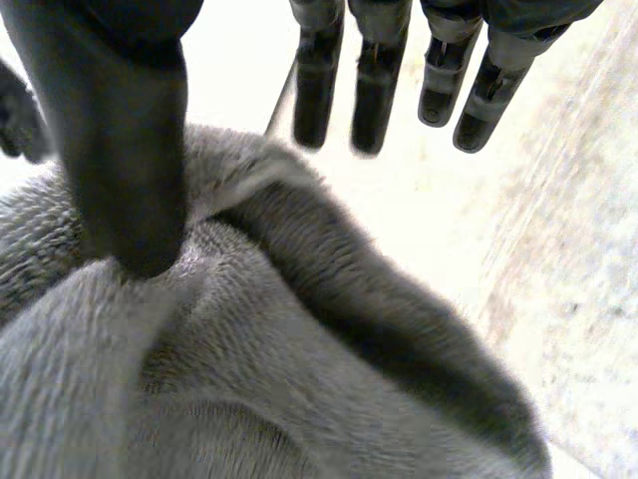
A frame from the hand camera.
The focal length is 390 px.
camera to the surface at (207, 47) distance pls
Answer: 0.859 metres, roughly.
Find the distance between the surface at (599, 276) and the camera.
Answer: Close to 0.437 metres.
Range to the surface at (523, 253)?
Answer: Roughly 0.494 metres.
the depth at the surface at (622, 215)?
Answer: Roughly 0.432 metres from the viewpoint.
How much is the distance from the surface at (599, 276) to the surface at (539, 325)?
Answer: My estimate is 0.086 metres.
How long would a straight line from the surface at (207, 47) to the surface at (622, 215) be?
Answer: I get 0.819 metres.
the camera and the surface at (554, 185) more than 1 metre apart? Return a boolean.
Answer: false
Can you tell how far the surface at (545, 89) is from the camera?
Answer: It's roughly 0.507 metres from the lens.
